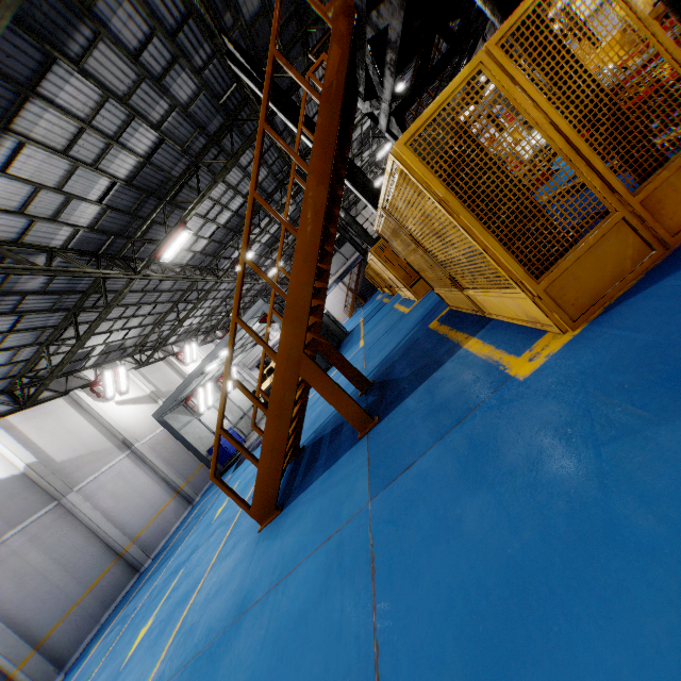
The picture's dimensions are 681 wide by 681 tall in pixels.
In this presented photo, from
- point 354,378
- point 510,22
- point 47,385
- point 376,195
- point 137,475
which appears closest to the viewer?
point 510,22

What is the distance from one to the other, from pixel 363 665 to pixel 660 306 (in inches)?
121

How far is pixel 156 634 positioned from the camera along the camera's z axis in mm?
5652

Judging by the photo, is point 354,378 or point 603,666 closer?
point 603,666

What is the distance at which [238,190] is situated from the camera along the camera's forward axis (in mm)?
16656

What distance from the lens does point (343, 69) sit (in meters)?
4.51

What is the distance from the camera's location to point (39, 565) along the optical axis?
426 inches

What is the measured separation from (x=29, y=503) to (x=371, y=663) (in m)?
15.2

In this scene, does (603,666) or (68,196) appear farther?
(68,196)

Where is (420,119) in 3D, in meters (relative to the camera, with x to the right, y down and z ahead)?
(0.66, -1.83, 2.82)

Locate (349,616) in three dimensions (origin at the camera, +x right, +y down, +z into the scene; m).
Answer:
(0.07, 2.00, 2.47)

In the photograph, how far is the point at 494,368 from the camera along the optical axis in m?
3.61

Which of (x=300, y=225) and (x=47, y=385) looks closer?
(x=300, y=225)

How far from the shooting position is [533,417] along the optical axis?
8.39 feet

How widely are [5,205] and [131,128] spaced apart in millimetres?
3671

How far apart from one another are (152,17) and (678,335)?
11.0 meters

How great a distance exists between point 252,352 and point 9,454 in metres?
20.8

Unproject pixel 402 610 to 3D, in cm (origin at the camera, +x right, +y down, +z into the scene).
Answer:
(39, 170, 214)

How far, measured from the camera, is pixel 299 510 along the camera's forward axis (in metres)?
4.91

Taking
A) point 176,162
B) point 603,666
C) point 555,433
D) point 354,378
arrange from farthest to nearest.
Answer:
1. point 176,162
2. point 354,378
3. point 555,433
4. point 603,666

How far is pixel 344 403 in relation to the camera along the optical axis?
520 centimetres

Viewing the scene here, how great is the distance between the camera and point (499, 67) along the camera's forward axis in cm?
276

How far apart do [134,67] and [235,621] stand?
37.0 ft
